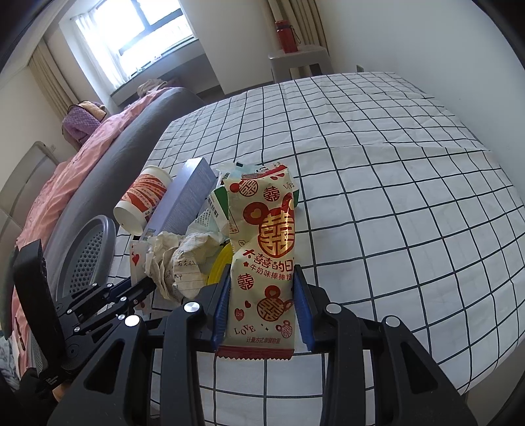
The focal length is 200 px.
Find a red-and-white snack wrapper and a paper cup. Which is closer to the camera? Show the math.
Red-and-white snack wrapper: at (261, 312), depth: about 9.7 cm
Paper cup: at (137, 204), depth: about 20.8 cm
Compare the depths: 9.7 < 20.8
Closer to the camera: red-and-white snack wrapper
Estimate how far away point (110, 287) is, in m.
0.170
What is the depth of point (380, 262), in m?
0.156
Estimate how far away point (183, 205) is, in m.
0.235
